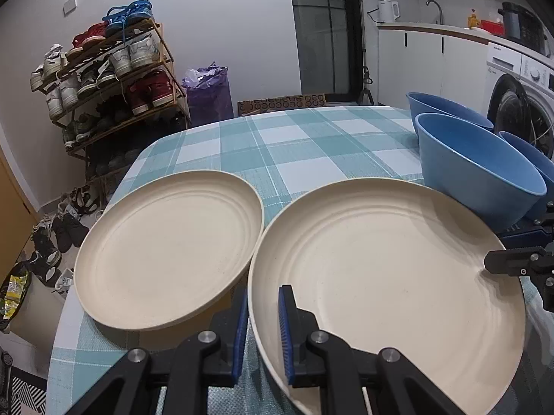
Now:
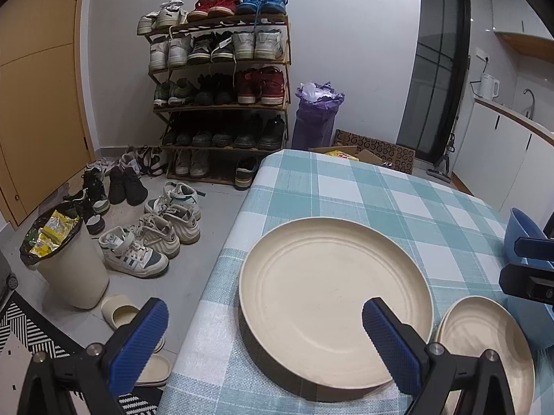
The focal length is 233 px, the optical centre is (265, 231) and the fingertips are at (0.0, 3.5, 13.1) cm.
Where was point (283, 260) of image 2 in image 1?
[119, 233]
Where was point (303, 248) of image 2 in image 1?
[139, 215]
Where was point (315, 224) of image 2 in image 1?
[150, 189]
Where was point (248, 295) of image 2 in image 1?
[81, 275]
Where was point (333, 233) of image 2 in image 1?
[170, 191]
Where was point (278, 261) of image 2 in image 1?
[114, 236]
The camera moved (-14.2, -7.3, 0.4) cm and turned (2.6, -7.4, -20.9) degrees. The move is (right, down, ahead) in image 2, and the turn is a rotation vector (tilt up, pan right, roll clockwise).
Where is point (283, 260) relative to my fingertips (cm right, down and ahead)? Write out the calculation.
In image 1: (119, 233)
Lens distortion: too large to triangulate
Depth by eye ≈ 24.2 cm
Right of the camera = (x - centre x) · depth / focal length = (283 - 265) · 24.2 / 233 = 1.9 cm
Down from the camera = (y - centre y) · depth / focal length = (260 - 231) · 24.2 / 233 = 3.0 cm
Offset = (right, down, depth) - fingertips = (1.9, 3.0, 24.2) - (0.0, 3.5, 13.1) = (1.9, -0.5, 11.1) cm
Between the fingers? no
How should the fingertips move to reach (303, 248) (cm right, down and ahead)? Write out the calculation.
In image 1: (139, 215)
Lens distortion: too large to triangulate
Depth by eye ≈ 25.6 cm
Right of the camera = (x - centre x) · depth / focal length = (303 - 265) · 25.6 / 233 = 4.2 cm
Down from the camera = (y - centre y) · depth / focal length = (248 - 231) · 25.6 / 233 = 1.9 cm
Offset = (right, down, depth) - fingertips = (4.2, 1.9, 25.6) - (0.0, 3.5, 13.1) = (4.2, -1.6, 12.5) cm
Between the fingers? no
